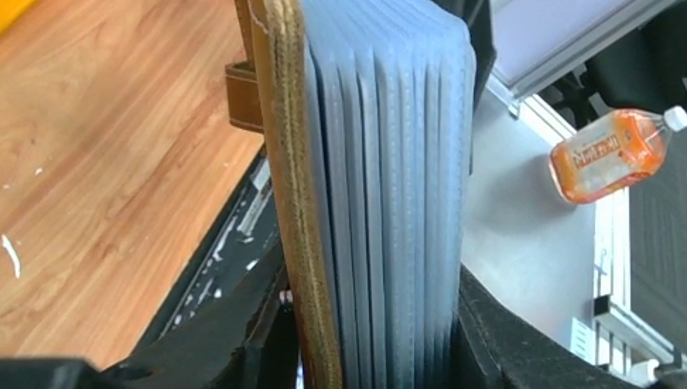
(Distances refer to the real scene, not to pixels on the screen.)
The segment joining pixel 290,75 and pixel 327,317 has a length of 3.6 centimetres.
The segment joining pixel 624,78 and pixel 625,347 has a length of 171.1 centimetres.
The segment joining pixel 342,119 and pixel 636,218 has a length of 303.9 centimetres.
